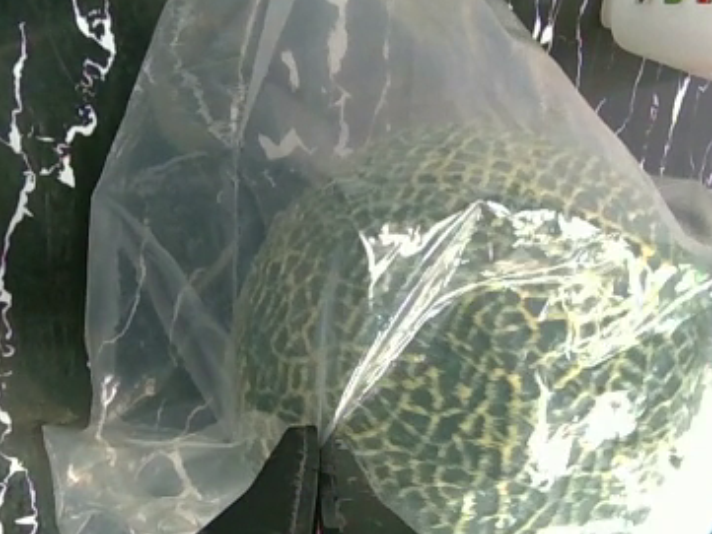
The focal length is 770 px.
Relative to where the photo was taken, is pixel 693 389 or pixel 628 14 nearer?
pixel 693 389

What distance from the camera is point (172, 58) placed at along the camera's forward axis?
0.613 feet

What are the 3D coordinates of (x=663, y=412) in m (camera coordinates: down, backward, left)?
(0.029, -0.153, -0.062)

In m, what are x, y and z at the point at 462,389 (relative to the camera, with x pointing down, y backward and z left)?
(0.022, -0.137, -0.019)

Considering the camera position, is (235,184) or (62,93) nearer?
(62,93)

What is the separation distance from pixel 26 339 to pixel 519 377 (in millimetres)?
109

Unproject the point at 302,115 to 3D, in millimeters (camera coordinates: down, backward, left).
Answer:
(-42, -220, 15)

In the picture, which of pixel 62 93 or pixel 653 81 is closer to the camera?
pixel 62 93

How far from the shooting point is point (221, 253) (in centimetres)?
20.6

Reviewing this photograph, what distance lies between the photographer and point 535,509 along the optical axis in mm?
141

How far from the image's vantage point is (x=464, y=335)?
0.458ft

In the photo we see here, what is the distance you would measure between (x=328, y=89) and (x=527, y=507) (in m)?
0.133

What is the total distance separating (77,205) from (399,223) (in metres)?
0.076

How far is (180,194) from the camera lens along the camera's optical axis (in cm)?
19.6

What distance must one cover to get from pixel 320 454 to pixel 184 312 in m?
0.086

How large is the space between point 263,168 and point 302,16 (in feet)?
0.138

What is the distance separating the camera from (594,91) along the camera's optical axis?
0.370 meters

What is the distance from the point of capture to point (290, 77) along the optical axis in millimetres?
216

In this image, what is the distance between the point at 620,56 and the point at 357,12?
0.200 metres

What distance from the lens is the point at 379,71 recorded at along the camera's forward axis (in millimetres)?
225

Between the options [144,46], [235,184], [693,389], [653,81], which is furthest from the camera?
[653,81]

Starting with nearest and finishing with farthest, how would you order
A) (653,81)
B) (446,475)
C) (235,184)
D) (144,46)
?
(446,475) < (144,46) < (235,184) < (653,81)

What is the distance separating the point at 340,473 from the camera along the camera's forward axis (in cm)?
11.4
